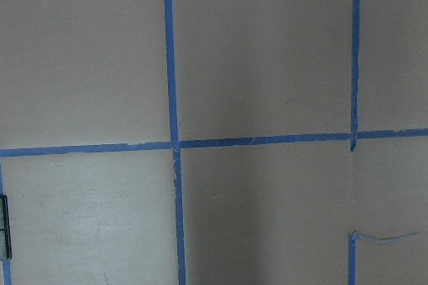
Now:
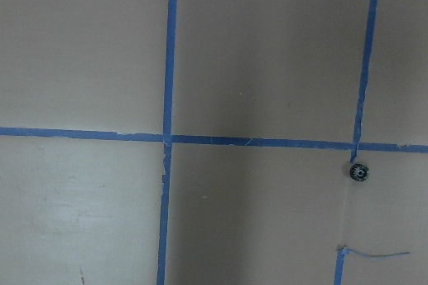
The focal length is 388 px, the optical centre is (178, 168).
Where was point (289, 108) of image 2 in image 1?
[287, 105]
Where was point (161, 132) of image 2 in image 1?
[169, 140]
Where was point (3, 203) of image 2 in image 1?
[28, 220]
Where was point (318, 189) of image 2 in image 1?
[323, 179]
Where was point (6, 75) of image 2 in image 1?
[22, 101]
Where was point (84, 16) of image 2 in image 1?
[89, 39]
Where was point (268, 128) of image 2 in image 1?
[269, 126]
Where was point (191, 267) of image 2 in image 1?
[210, 265]
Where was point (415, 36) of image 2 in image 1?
[399, 27]
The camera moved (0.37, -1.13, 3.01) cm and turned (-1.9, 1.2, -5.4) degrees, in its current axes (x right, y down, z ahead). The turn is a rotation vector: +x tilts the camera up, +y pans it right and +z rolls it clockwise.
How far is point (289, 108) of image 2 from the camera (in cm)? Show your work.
Same point in image 1: (287, 105)
Lens distortion: small
With the camera's turn undone = (287, 105) rotated by (1.9, -1.2, 5.4) degrees = (285, 102)
Disparity in y = 102 - 108 = -6 px, too small to triangulate
Estimated depth: about 49.0 cm
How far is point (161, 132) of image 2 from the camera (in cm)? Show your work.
Same point in image 1: (169, 140)
Lens distortion: small
With the camera's turn undone = (169, 140) rotated by (1.9, -1.2, 5.4) degrees = (164, 126)
Disparity in y = 126 - 132 = -6 px, too small to triangulate
Estimated depth: about 48.7 cm
